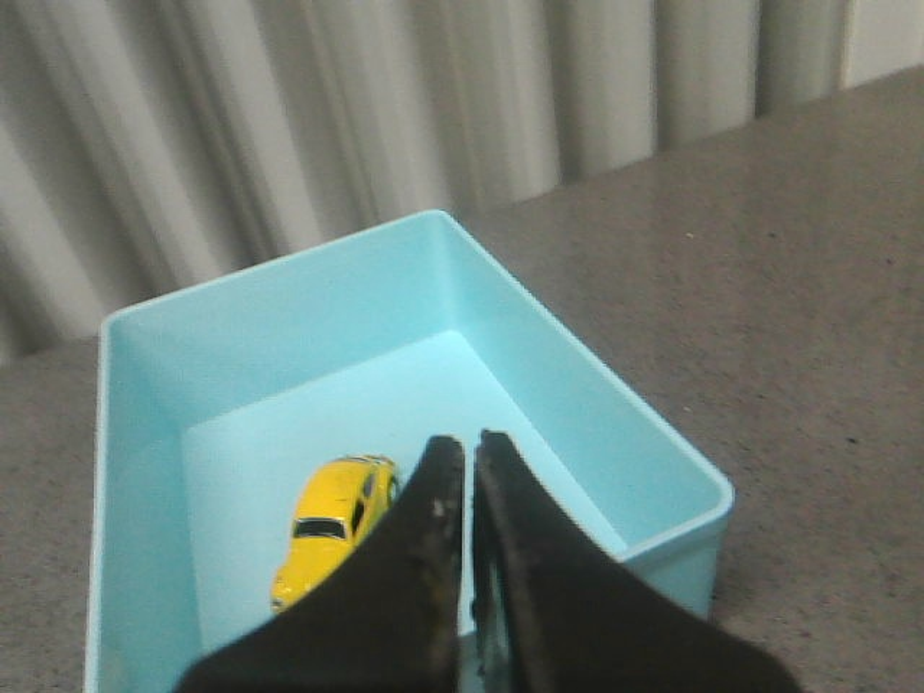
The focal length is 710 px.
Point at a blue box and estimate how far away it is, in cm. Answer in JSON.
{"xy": [377, 340], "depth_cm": 51.5}
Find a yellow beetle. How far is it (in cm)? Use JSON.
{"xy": [348, 494], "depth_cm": 37.9}
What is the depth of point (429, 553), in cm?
7.5
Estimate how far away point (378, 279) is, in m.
0.489
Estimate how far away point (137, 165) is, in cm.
60.6
